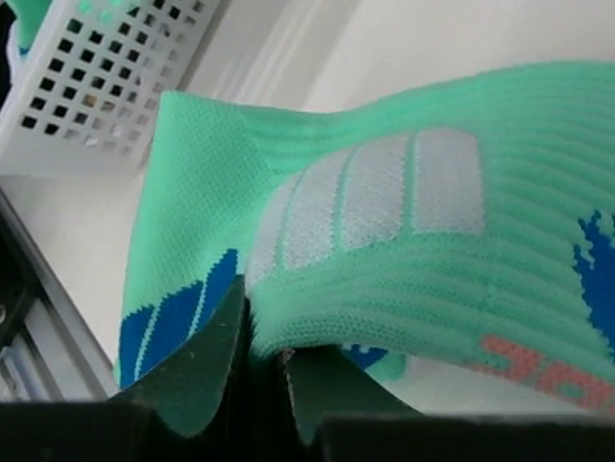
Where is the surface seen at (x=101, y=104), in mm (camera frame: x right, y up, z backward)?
(-110, 67, -316)

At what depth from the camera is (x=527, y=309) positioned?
10.3 centimetres

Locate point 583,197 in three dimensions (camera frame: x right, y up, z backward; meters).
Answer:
(0.051, 0.006, -0.115)

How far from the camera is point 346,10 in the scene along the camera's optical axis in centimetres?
29.5

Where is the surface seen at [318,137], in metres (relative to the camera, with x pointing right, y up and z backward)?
(0.003, 0.024, -0.157)

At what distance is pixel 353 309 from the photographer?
3.84 inches

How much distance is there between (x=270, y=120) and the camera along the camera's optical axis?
0.527ft

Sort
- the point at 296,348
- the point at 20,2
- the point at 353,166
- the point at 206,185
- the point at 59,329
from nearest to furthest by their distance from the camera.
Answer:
the point at 296,348, the point at 353,166, the point at 206,185, the point at 20,2, the point at 59,329

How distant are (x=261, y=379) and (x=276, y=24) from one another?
0.872ft

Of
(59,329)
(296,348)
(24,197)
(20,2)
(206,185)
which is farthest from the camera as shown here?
(24,197)

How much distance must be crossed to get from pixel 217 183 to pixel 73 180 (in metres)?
0.297

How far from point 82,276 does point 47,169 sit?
0.326ft

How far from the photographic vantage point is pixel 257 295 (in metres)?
0.125

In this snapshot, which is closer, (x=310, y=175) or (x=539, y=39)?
(x=310, y=175)

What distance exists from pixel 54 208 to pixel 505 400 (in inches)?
13.40

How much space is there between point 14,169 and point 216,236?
179 millimetres

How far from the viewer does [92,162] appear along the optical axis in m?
0.333

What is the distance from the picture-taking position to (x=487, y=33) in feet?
0.802

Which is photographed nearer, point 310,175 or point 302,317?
point 302,317

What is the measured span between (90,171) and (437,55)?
0.652ft

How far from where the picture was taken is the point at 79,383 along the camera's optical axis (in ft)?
1.190

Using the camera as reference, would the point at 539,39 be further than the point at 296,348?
Yes

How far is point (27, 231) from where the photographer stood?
0.451 meters
